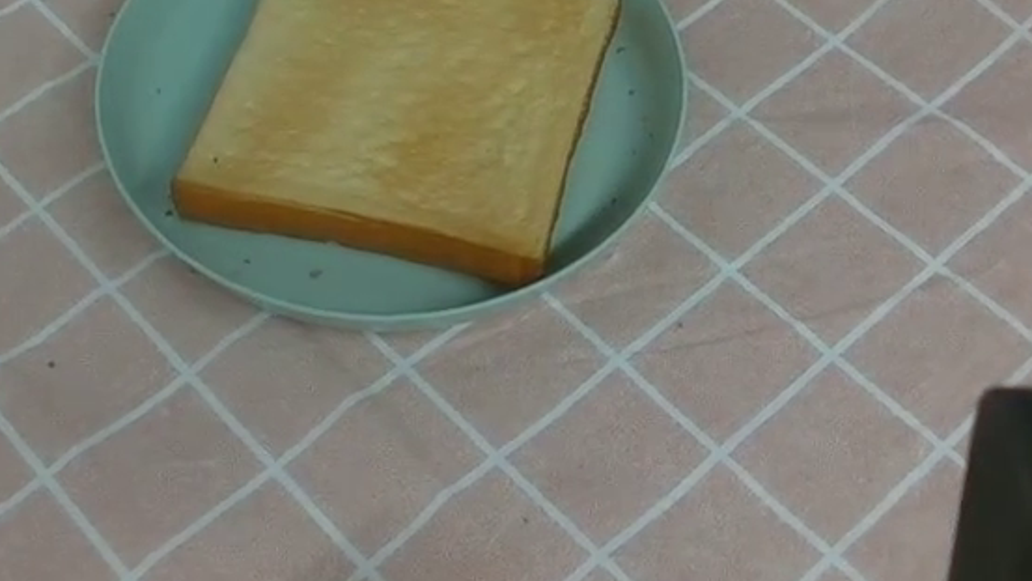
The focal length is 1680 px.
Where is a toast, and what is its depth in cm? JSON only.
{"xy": [394, 120], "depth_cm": 53.1}
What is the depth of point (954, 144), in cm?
56.9
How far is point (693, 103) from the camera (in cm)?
58.4
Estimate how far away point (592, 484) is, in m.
0.479
